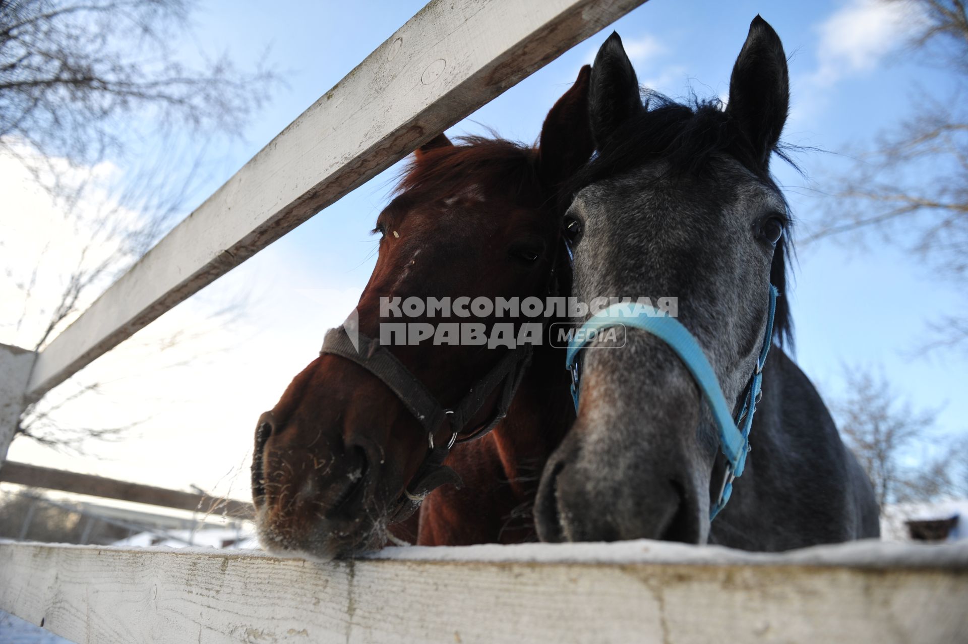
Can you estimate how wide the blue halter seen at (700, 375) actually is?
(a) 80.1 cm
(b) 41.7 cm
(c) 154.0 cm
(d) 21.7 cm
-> d
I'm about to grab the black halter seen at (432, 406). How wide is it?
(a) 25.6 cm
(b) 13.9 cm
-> a
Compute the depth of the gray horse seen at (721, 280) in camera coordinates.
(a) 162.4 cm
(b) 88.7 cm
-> b
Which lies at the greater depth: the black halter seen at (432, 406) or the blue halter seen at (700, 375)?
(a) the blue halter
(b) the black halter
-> b
